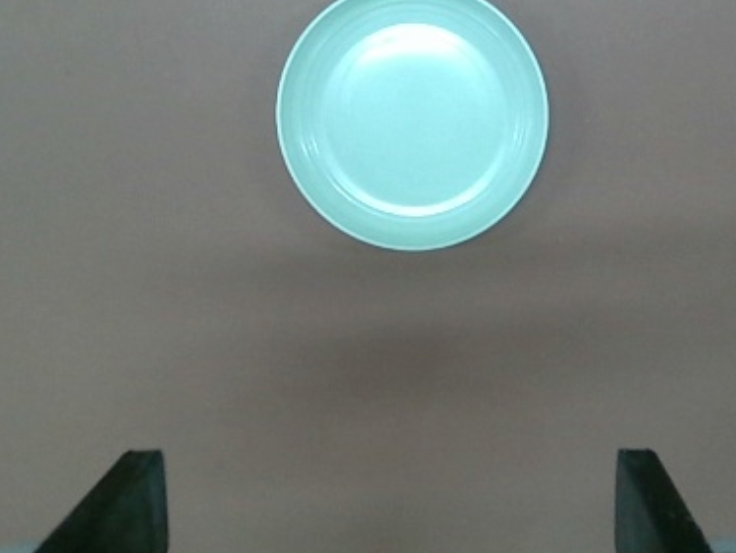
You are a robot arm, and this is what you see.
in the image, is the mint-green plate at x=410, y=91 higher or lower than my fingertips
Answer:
higher
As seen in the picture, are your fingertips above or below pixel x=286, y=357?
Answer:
below
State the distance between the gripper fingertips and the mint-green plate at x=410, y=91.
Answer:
approx. 42.7 centimeters
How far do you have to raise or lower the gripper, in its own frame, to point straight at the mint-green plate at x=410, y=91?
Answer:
9.1 centimeters up
